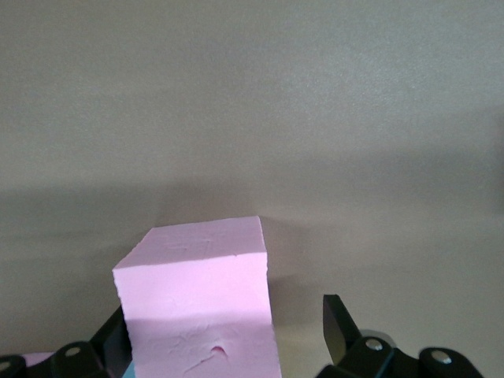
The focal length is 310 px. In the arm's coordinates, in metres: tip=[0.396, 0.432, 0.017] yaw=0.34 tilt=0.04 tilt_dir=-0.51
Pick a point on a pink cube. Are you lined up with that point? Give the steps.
Pink cube: at (201, 304)
Where the gripper would land: (233, 301)
Error right in the picture ~ -0.012 m
Error up in the picture ~ 0.021 m
Picture right, in the arm's axes = (cos(yaw), sin(yaw)) = (cos(0.34), sin(0.34)) = (0.943, 0.333)
Picture up, in the arm's axes = (-sin(yaw), cos(yaw)) = (-0.333, 0.943)
Move = error right * picture right + error up * picture up = -0.012 * (0.943, 0.333) + 0.021 * (-0.333, 0.943) = (-0.018, 0.016) m
Target = tip + move = (0.396, 0.432) + (-0.018, 0.016) = (0.378, 0.448) m
Distance to move = sqrt((-0.018)**2 + 0.016**2) = 0.024 m
Lined up (within 0.02 m)? 0.024 >= 0.02, so no
